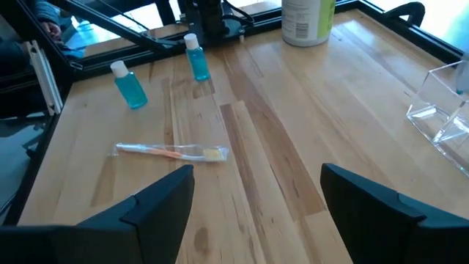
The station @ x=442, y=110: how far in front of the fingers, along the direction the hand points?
9 in ahead.
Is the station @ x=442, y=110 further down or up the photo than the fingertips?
The station @ x=442, y=110 is further up in the photo.
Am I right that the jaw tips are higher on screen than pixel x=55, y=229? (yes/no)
Yes.
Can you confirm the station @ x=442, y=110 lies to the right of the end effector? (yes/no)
yes
